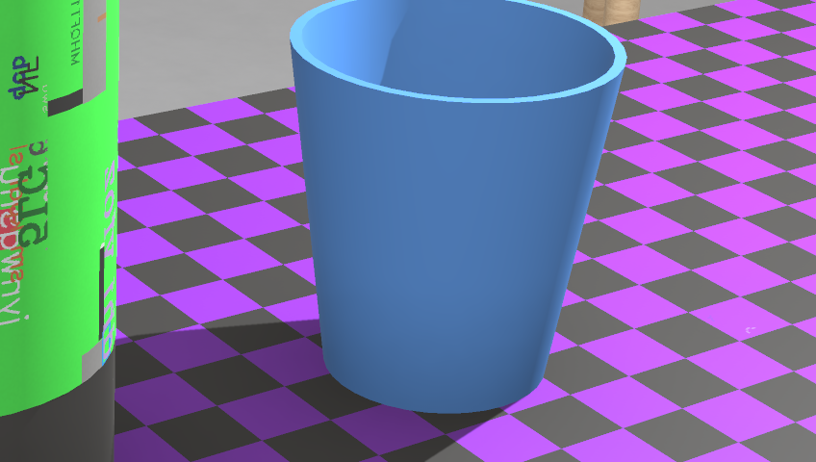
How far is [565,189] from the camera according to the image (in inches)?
21.98

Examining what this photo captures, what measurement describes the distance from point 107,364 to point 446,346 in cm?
9.8

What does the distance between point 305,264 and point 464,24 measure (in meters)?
0.095

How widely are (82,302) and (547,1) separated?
8.142ft

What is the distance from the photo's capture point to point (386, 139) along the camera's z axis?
54.2cm

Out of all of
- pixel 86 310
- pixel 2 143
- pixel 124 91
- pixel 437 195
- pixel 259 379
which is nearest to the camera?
pixel 2 143

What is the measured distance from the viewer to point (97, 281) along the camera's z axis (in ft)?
1.628

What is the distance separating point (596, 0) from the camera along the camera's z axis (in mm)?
2152

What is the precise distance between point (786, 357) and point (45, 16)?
10.19 inches

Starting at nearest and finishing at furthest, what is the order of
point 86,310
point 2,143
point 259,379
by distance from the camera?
point 2,143 → point 86,310 → point 259,379

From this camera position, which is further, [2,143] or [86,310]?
[86,310]

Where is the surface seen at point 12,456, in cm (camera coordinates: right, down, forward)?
(-8.7, 5.0, 48.9)

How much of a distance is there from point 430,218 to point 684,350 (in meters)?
0.109

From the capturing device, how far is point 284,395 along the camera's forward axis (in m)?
0.585

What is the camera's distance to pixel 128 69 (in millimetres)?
2603

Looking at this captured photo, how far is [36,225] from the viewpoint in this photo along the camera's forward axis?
1.546 ft

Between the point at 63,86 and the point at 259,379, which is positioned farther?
the point at 259,379

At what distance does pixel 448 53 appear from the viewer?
61.2 cm

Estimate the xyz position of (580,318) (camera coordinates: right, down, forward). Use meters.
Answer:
(0.049, 0.025, 0.638)

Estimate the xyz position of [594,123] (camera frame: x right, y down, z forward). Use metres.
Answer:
(0.046, -0.027, 0.555)

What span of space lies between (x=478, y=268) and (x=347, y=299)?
38 millimetres

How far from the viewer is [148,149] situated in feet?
2.407

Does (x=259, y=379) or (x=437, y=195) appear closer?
(x=437, y=195)
